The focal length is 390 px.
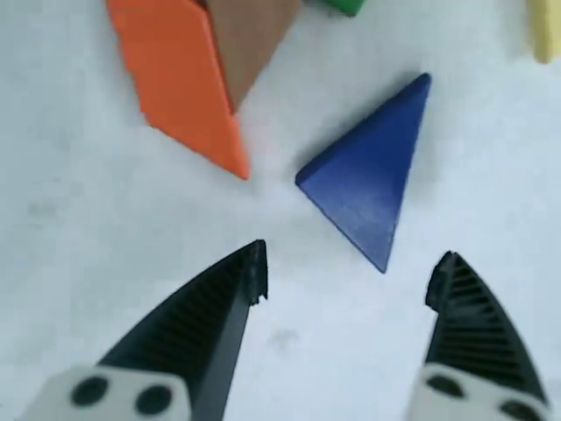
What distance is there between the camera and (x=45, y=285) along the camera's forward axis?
0.554 feet

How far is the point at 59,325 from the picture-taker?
177mm

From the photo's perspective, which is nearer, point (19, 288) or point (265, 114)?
point (265, 114)

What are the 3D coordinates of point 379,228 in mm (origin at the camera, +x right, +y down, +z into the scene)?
(30, 6, 133)

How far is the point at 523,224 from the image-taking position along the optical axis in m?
0.136

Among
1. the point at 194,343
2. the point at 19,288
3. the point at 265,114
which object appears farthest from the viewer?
the point at 19,288

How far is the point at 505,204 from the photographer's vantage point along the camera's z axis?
13.3cm

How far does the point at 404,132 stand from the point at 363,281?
59mm

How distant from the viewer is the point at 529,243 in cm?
14.0

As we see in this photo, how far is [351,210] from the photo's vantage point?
13.1 cm

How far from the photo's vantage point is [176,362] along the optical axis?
8.3 centimetres

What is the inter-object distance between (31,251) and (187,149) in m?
0.087

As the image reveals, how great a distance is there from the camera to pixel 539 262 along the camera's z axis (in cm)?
14.4

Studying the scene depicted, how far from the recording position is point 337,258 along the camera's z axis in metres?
0.145

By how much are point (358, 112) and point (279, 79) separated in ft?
0.085

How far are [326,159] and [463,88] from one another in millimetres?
44

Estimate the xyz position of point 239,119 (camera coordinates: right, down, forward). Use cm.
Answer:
(-1.6, -2.8, 12.3)

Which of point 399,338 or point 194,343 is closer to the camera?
point 194,343

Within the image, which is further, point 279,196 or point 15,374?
point 15,374

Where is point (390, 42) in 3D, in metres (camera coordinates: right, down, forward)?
(0.028, -0.047, 0.111)

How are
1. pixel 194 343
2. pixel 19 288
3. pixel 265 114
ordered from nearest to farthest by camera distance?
pixel 194 343, pixel 265 114, pixel 19 288

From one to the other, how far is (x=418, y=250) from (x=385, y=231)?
16 mm

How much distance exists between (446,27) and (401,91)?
20 mm
